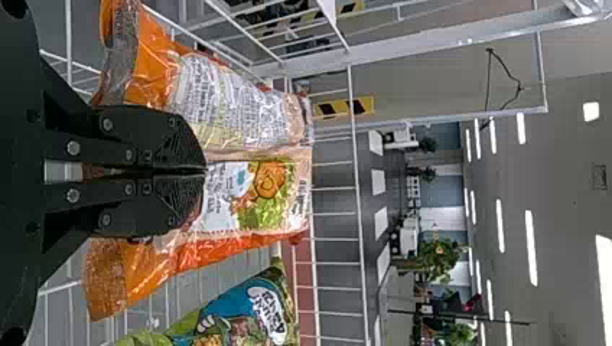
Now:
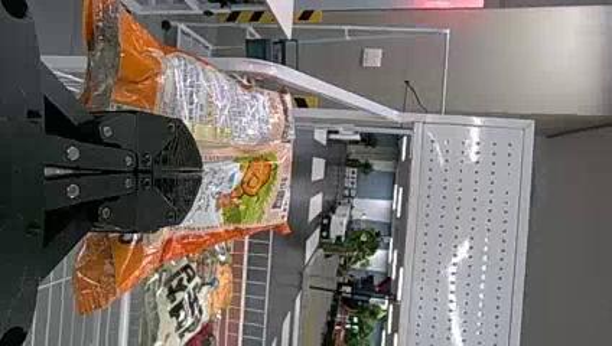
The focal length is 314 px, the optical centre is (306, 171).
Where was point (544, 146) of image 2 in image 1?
out of view
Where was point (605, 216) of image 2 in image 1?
out of view
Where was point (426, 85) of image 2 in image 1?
[506, 57]
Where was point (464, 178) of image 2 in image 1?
out of view
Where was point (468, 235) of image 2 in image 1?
out of view
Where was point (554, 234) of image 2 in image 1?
out of view
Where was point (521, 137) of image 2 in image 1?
out of view
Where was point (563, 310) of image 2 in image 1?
out of view
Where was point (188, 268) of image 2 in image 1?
out of view
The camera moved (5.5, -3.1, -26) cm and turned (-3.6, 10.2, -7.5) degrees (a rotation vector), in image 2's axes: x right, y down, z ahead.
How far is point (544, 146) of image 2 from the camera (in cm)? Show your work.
In image 1: out of view, so can't triangulate
Estimated depth ~ 264.6 cm
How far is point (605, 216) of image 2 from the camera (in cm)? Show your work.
In image 1: out of view, so can't triangulate
Estimated depth ~ 196.1 cm
